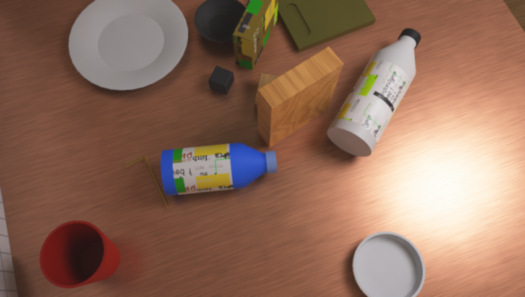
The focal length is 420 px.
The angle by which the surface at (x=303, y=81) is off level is 0 deg.
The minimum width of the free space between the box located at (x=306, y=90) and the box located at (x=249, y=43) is 3.5 inches.
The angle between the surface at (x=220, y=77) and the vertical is 90 deg.
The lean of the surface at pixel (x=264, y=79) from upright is 90 deg.
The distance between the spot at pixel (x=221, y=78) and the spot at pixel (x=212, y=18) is 4.9 inches.
